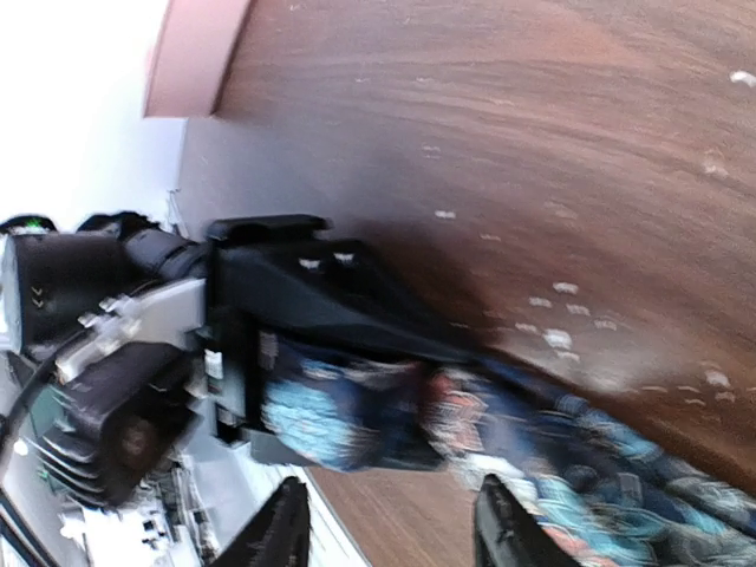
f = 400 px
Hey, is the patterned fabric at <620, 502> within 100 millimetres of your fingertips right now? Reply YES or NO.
YES
